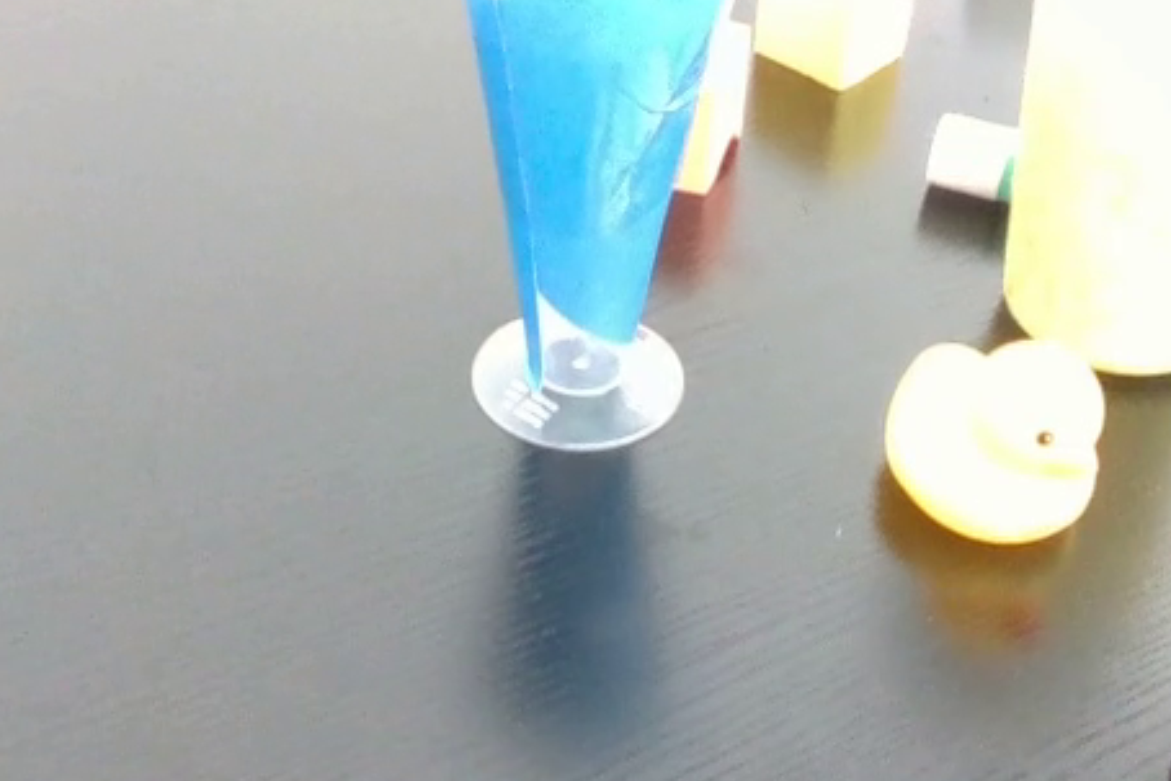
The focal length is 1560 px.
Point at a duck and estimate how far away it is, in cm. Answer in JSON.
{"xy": [989, 431], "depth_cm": 35.3}
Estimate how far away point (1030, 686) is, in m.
0.33
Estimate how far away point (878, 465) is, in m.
0.39
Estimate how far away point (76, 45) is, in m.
0.52
